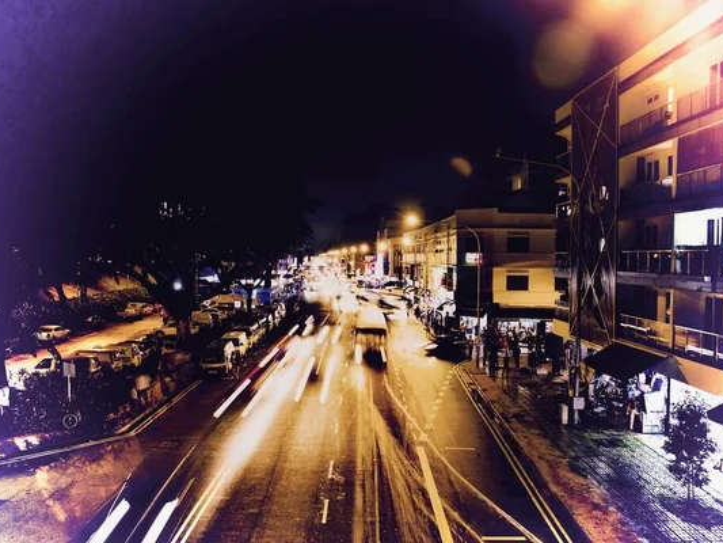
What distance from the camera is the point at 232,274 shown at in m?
43.7

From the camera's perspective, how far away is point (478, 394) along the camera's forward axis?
86.3 feet

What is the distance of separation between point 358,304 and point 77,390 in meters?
57.0

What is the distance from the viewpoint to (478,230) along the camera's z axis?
150ft

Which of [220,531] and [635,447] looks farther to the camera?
[635,447]

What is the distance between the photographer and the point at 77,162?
21673 millimetres

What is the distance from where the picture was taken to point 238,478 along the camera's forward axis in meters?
15.5

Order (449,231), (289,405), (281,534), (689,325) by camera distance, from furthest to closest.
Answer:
(449,231) > (289,405) > (689,325) > (281,534)

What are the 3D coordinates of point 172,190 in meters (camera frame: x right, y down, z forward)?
(-9.46, -4.05, 29.59)

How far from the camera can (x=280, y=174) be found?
131ft

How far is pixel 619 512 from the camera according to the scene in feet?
44.6

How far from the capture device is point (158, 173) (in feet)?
89.4

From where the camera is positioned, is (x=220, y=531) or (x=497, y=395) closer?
(x=220, y=531)

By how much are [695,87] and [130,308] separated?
162ft

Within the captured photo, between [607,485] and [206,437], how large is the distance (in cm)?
1217

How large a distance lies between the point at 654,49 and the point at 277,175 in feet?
82.9

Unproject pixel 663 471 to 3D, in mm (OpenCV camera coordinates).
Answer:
(8488, 5614, 16396)

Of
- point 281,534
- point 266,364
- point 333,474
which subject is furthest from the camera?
point 266,364

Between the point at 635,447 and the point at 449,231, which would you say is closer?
the point at 635,447

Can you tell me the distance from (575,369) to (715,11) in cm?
1232

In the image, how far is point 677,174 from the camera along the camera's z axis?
19.4 meters

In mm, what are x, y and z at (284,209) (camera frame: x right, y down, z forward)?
(-5480, -4378, 41748)

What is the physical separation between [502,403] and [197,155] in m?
19.3
